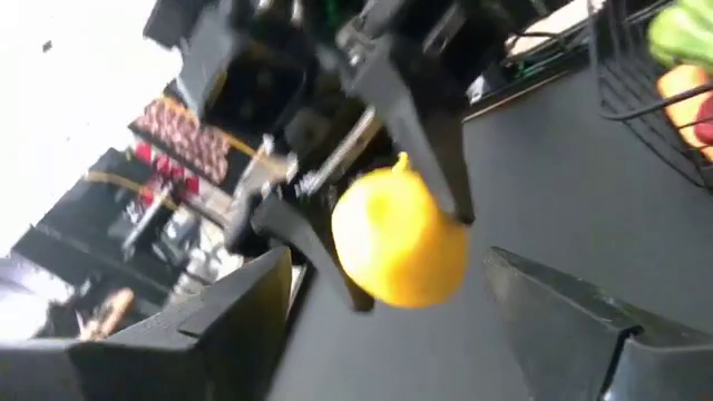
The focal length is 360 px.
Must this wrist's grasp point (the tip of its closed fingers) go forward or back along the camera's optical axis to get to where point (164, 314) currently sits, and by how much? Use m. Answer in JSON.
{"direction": "back", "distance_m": 0.042}

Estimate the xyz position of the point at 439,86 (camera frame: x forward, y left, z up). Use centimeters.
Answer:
(16.3, -3.6, 5.3)

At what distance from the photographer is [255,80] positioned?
172 mm

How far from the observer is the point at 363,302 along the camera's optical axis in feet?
0.51

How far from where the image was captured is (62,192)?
247.7 cm

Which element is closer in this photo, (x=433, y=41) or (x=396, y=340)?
(x=433, y=41)

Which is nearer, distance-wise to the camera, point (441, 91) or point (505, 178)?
point (441, 91)

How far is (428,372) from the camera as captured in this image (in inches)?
14.72

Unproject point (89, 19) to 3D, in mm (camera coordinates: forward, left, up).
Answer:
(2713, 2051, 1404)

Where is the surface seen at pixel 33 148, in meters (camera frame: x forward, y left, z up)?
(2.623, 2.393, 0.407)

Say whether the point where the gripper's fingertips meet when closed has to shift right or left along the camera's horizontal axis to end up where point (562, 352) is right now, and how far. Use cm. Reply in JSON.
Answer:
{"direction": "right", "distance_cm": 3.4}

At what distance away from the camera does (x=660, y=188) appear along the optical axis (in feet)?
1.03

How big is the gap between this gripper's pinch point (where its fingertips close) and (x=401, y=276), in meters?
0.02

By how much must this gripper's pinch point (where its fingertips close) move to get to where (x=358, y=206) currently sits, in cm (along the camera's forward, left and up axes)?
(2.6, 1.1, 1.8)

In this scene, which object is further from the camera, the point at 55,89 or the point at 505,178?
the point at 55,89

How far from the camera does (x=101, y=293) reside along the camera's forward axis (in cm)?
253.7

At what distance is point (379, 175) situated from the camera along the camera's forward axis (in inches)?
5.58

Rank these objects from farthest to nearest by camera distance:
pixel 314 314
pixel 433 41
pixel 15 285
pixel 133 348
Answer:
pixel 15 285, pixel 314 314, pixel 433 41, pixel 133 348

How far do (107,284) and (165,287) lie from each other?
1.894 ft

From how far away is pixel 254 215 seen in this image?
199 mm

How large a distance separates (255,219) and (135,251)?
3076mm

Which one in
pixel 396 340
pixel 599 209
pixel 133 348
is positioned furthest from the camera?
pixel 396 340

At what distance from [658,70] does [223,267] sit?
3717 mm

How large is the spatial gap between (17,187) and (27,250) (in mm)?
474

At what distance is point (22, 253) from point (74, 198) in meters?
0.46

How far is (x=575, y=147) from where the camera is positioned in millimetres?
409

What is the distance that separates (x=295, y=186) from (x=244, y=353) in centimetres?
13.8
